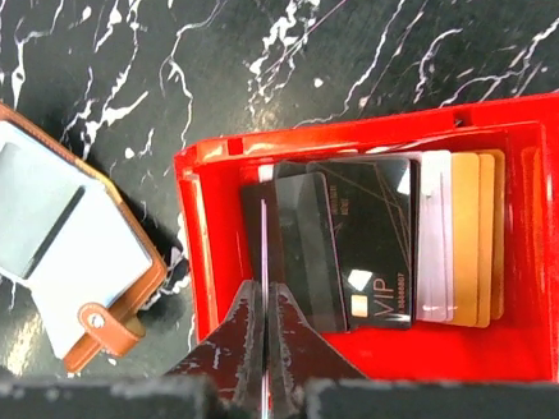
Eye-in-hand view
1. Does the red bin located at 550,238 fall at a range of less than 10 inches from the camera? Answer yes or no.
yes
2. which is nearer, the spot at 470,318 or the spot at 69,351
the spot at 470,318
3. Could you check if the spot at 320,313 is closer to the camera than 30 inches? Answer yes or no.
yes
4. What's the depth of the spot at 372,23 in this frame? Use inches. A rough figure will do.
roughly 10 inches
